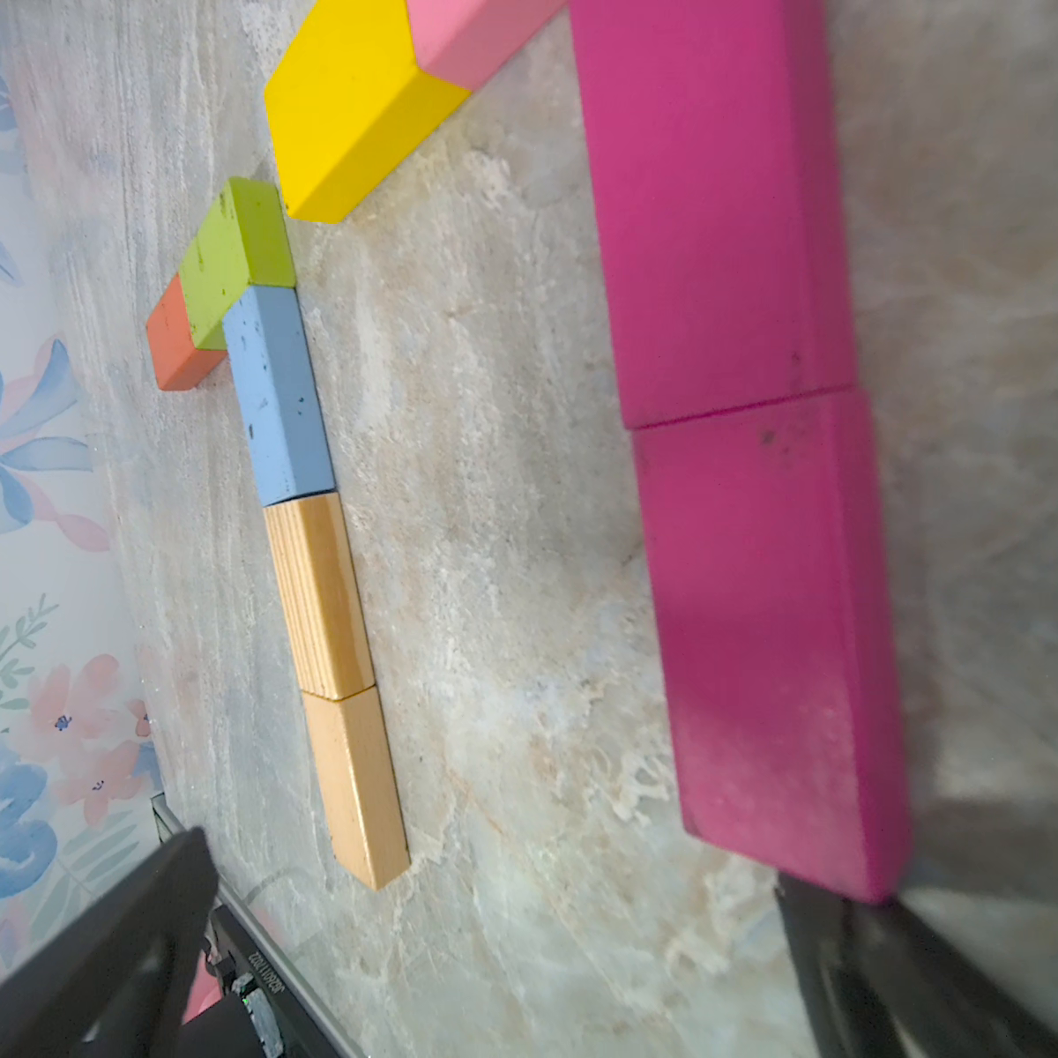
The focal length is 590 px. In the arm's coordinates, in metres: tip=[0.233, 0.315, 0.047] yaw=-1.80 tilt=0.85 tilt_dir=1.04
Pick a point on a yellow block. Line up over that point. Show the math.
Yellow block: pixel (353, 104)
Going straight down, the gripper lands at: (642, 772)
Error right in the image ≈ -0.069 m
Error up in the image ≈ 0.124 m
Image right, in the arm's axes = (cos(yaw), sin(yaw)) = (cos(-1.80), sin(-1.80)) = (-0.227, -0.974)
Image up, in the arm's axes = (-sin(yaw), cos(yaw)) = (0.974, -0.227)
Move = error right × image right + error up × image up = -0.069 × (-0.227, -0.974) + 0.124 × (0.974, -0.227) = (0.136, 0.039) m
Target = tip + move = (0.233, 0.315) + (0.136, 0.039) = (0.369, 0.354) m
Length of the move = √(0.136² + 0.039²) = 0.141 m
Lined up before moving (within 0.02 m)? 0.141 ≥ 0.02, so no
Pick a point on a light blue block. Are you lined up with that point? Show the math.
Light blue block: pixel (259, 324)
Going straight down, the gripper lands at: (642, 772)
Error right in the image ≈ -0.133 m
Error up in the image ≈ 0.084 m
Image right, in the arm's axes = (cos(yaw), sin(yaw)) = (cos(-1.80), sin(-1.80)) = (-0.227, -0.974)
Image up, in the arm's axes = (-sin(yaw), cos(yaw)) = (0.974, -0.227)
Move = error right × image right + error up × image up = -0.133 × (-0.227, -0.974) + 0.084 × (0.974, -0.227) = (0.112, 0.110) m
Target = tip + move = (0.233, 0.315) + (0.112, 0.110) = (0.345, 0.425) m
Length of the move = √(0.112² + 0.110²) = 0.157 m
Lined up (within 0.02 m)? 0.157 ≥ 0.02, so no
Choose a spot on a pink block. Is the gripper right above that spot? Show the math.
Pink block: pixel (759, 490)
Going straight down, the gripper lands at: (642, 772)
Error right in the image ≈ 0.025 m
Error up in the image ≈ 0.058 m
Image right, in the arm's axes = (cos(yaw), sin(yaw)) = (cos(-1.80), sin(-1.80)) = (-0.227, -0.974)
Image up, in the arm's axes = (-sin(yaw), cos(yaw)) = (0.974, -0.227)
Move = error right × image right + error up × image up = 0.025 × (-0.227, -0.974) + 0.058 × (0.974, -0.227) = (0.051, -0.038) m
Target = tip + move = (0.233, 0.315) + (0.051, -0.038) = (0.284, 0.277) m
Length of the move = √(0.051² + (-0.038)²) = 0.064 m
Lined up (within 0.02 m)? 0.064 ≥ 0.02, so no
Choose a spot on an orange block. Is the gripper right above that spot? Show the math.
Orange block: pixel (183, 361)
Going straight down, the gripper lands at: (642, 772)
Error right in the image ≈ -0.214 m
Error up in the image ≈ 0.075 m
Image right, in the arm's axes = (cos(yaw), sin(yaw)) = (cos(-1.80), sin(-1.80)) = (-0.227, -0.974)
Image up, in the arm's axes = (-sin(yaw), cos(yaw)) = (0.974, -0.227)
Move = error right × image right + error up × image up = -0.214 × (-0.227, -0.974) + 0.075 × (0.974, -0.227) = (0.122, 0.191) m
Target = tip + move = (0.233, 0.315) + (0.122, 0.191) = (0.355, 0.506) m
Length of the move = √(0.122² + 0.191²) = 0.227 m
Lined up (within 0.02 m)? 0.227 ≥ 0.02, so no
